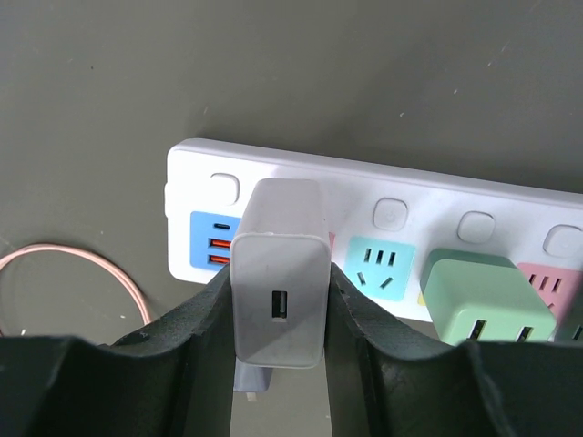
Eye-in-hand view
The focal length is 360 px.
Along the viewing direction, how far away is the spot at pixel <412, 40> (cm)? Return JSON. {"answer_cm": 17.1}
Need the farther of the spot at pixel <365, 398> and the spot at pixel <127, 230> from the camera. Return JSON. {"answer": "spot at pixel <127, 230>"}
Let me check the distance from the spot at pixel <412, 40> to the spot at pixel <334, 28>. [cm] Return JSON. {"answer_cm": 3.8}
